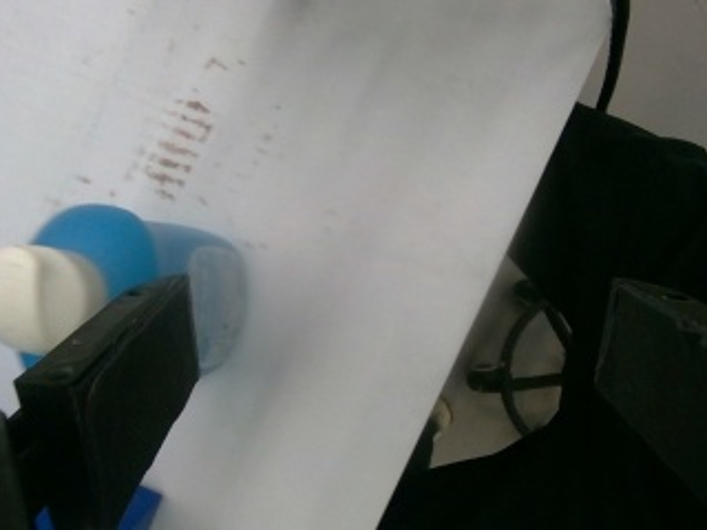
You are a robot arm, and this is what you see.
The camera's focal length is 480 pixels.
distance from camera to the bottle seen at <115, 259>, in millimeters?
=> 163
Can you estimate how far the bottle seen at <115, 259> is from the point at <160, 427>, in millimeters?
=> 96
Range to the point at <608, 204>, in millimeters?
=> 436
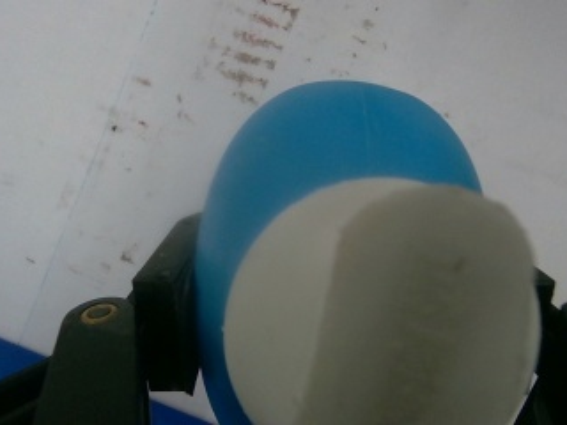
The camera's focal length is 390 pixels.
distance from camera to the point at <256, 101>, in millimeters?
=> 223
Can you estimate how far the point at <78, 68> is from the point at <100, 372>, in millimeters?
=> 218
Range to the point at <512, 144>, in millimeters?
=> 224
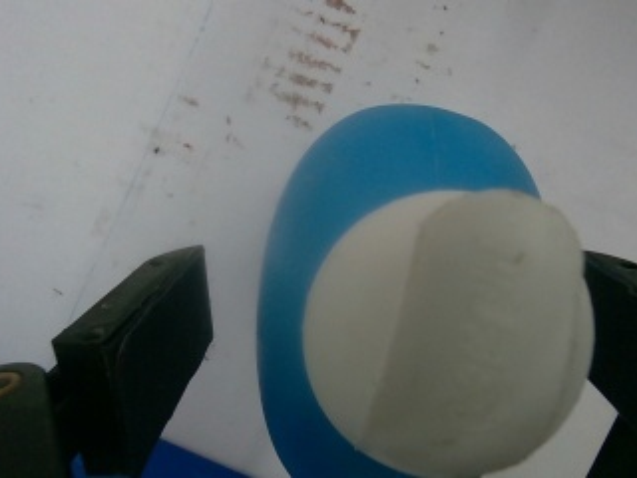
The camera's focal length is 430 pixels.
distance from camera to the white cap seen at <446, 329>, in millimeters?
=> 39
Can you estimate how far the white cap seen at <446, 329> is from the point at <221, 62>, in millimeters?
=> 230
Range to the point at <221, 62>, in millimeters?
=> 235
